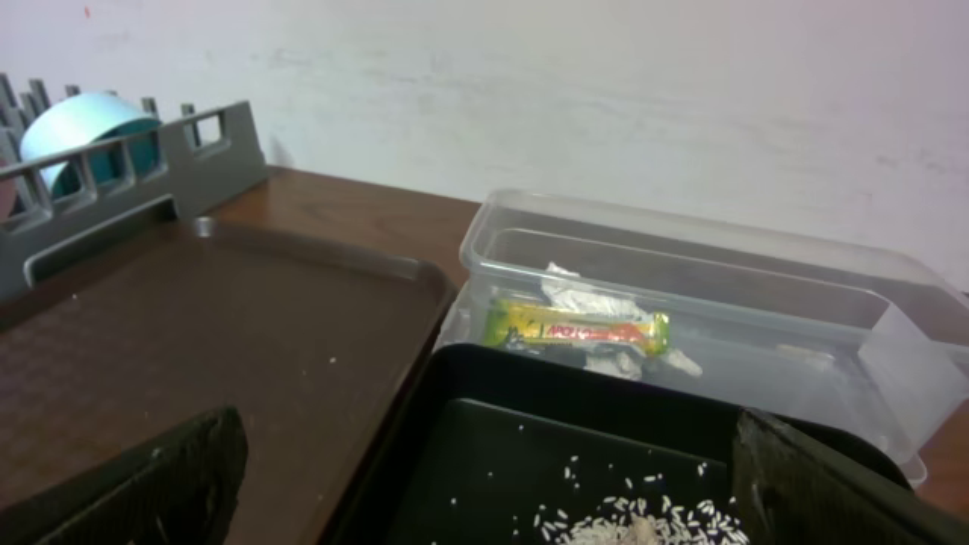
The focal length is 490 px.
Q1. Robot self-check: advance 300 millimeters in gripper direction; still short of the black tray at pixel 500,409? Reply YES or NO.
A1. NO

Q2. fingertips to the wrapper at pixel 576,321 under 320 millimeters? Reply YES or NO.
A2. YES

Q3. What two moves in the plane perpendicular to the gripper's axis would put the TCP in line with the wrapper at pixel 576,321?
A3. 63 millimeters to the right / 97 millimeters down

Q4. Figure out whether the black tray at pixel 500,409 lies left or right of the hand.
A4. right

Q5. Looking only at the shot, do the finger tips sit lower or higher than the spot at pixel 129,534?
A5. higher

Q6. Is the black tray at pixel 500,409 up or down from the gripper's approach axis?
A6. down

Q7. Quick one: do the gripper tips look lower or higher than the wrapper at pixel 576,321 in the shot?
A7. lower

